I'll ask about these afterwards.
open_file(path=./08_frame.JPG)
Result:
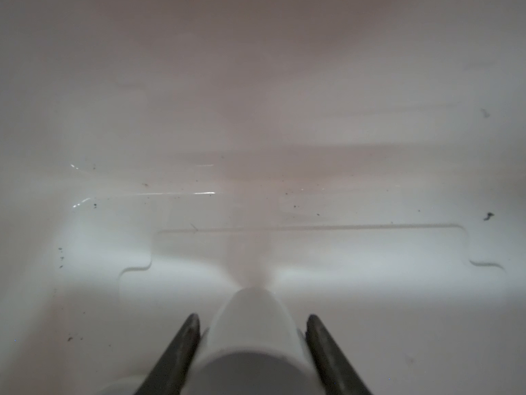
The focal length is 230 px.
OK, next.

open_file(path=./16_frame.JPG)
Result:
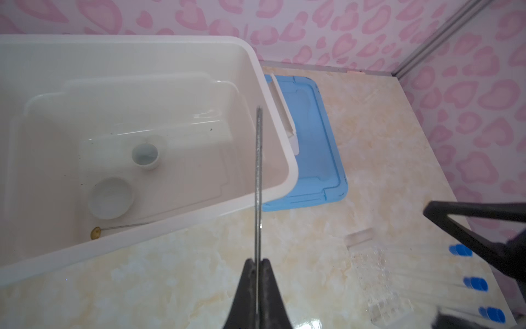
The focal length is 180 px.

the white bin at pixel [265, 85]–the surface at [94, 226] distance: 0.342 m.
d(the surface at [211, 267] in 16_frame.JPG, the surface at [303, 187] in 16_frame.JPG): 0.234 m.
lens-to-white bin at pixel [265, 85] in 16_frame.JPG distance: 0.264 m.
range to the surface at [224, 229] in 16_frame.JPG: 0.347 m.
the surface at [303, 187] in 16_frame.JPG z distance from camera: 0.404 m.
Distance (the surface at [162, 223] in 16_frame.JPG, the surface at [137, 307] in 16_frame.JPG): 0.207 m.
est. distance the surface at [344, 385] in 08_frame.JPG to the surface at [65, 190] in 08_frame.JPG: 0.157 m.
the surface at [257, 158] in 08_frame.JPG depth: 0.126 m.
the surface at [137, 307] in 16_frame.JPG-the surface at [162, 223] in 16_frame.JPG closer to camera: The surface at [162, 223] in 16_frame.JPG.
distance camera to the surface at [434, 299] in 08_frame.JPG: 0.129 m.
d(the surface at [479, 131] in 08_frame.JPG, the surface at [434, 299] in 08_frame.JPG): 0.086 m.
